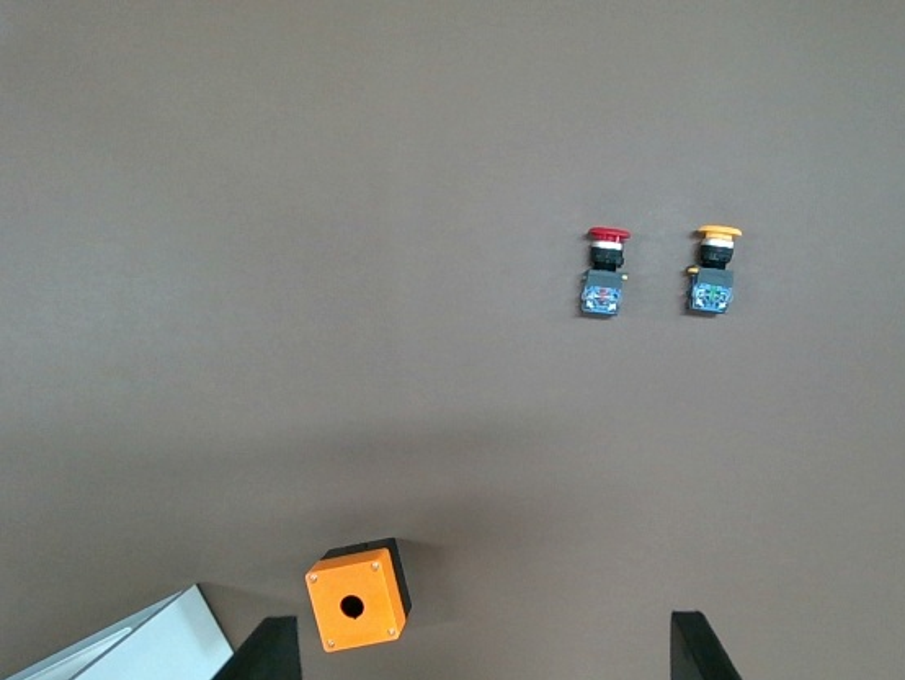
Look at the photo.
- Edge to edge, how wide is the orange block?
A) 8.5 centimetres
B) 17.7 centimetres
- A
